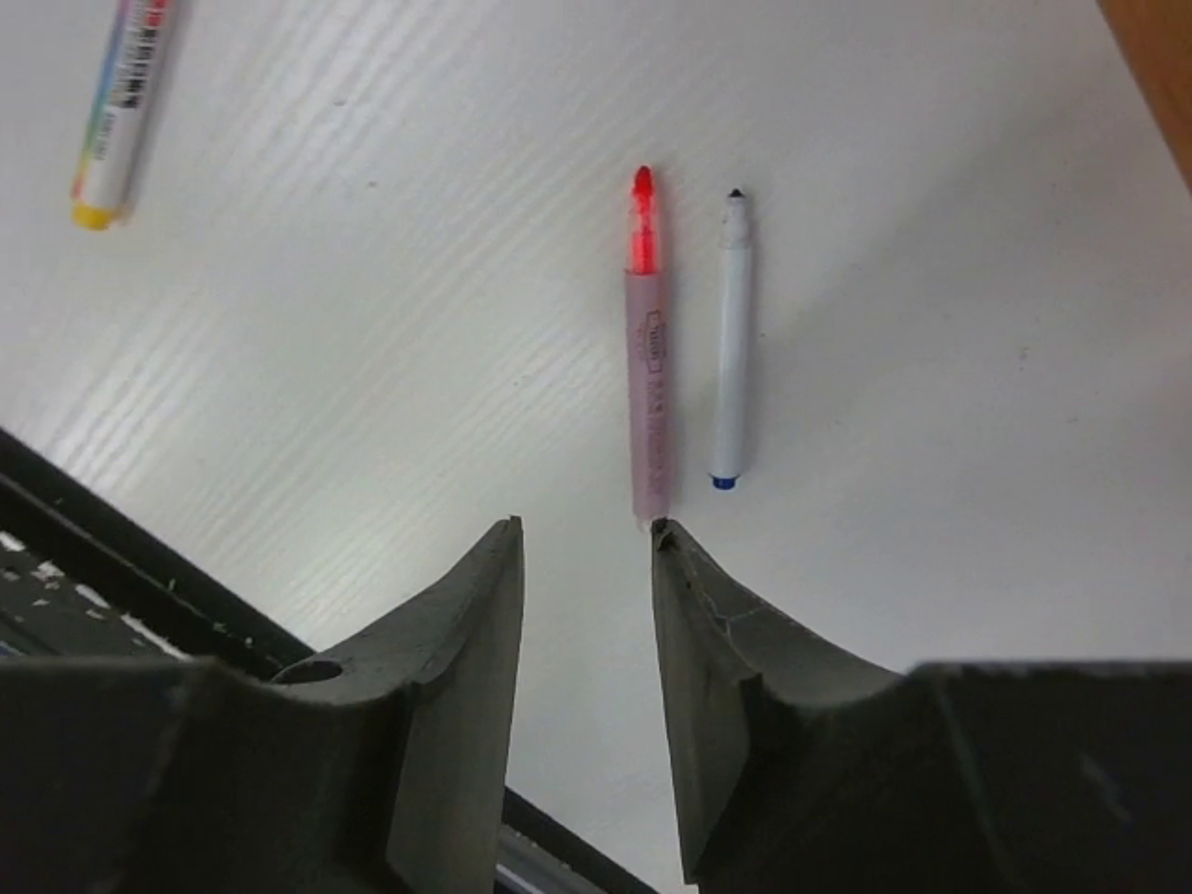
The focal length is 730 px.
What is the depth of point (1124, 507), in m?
0.21
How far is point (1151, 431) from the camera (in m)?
0.20
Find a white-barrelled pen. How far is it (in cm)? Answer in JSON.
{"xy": [734, 237], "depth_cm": 18.1}
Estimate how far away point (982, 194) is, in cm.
17.4
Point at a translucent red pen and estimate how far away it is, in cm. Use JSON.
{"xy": [643, 274], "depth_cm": 18.7}
